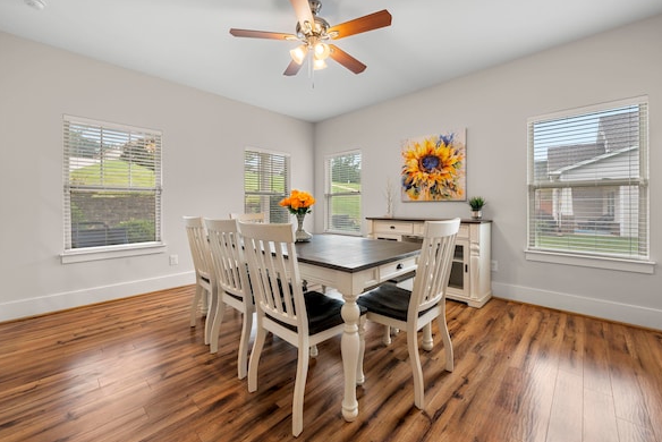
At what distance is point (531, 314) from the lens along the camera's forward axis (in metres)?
2.78

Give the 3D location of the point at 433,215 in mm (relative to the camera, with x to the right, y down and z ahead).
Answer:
(1372, -69, 3804)

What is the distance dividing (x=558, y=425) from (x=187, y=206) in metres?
4.10

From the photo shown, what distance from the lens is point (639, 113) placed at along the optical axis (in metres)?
2.42

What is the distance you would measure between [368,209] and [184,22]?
3.17 metres

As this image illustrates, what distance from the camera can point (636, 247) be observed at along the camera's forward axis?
2477 millimetres

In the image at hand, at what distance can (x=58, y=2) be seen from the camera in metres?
2.34

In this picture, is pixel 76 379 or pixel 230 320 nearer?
pixel 76 379

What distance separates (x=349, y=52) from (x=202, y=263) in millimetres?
2468

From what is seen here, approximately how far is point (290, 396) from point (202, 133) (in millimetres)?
3551

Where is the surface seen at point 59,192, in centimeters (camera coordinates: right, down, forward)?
(-273, -29, 304)

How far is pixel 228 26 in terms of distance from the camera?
8.46ft

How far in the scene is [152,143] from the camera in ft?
12.0

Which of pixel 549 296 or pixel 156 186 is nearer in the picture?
pixel 549 296

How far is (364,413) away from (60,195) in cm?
351

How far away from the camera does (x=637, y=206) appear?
2.47 meters

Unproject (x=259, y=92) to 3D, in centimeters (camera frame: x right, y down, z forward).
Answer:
(-97, -175, 399)

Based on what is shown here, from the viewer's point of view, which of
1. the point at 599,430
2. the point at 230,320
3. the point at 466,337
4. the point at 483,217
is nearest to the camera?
the point at 599,430

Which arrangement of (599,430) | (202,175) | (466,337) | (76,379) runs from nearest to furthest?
1. (599,430)
2. (76,379)
3. (466,337)
4. (202,175)

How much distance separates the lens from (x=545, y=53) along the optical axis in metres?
2.87

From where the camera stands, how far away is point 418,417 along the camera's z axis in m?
1.47

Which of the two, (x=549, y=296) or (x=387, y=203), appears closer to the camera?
(x=549, y=296)

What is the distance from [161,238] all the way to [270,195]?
175cm
